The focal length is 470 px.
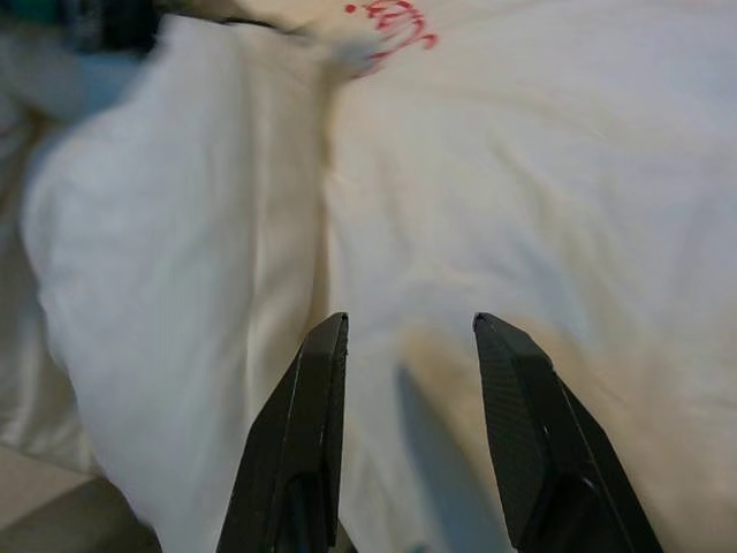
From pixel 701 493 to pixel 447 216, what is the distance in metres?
0.103

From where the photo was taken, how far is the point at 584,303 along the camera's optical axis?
0.432ft

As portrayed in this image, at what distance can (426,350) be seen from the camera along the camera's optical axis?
5.65 inches

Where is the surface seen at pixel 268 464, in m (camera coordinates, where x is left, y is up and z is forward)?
(0.015, -0.029, 0.070)

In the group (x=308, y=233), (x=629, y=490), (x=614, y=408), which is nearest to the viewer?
(x=629, y=490)

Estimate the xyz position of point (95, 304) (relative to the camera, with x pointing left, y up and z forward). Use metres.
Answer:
(0.092, -0.012, 0.156)

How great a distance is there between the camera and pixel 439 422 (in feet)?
0.450

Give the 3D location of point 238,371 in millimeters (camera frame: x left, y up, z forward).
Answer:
(40, -31, 143)

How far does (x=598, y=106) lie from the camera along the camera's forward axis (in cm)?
15.9

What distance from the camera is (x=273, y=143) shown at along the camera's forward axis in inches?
7.15

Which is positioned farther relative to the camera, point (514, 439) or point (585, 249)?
point (585, 249)

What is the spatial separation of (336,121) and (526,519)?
0.181 metres

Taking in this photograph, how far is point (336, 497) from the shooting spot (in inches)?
3.09

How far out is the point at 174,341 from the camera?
0.144 m

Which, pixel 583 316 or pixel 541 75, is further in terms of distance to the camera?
pixel 541 75

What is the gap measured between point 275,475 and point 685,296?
11.3cm

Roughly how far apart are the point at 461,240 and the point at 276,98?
0.097 meters

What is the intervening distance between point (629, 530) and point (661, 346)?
0.072 metres

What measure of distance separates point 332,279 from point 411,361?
4.5cm

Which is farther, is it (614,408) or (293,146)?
(293,146)

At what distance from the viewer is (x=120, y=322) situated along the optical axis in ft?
0.494

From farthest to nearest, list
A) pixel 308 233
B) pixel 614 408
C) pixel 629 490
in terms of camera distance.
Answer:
pixel 308 233 > pixel 614 408 > pixel 629 490

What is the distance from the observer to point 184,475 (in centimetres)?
14.0
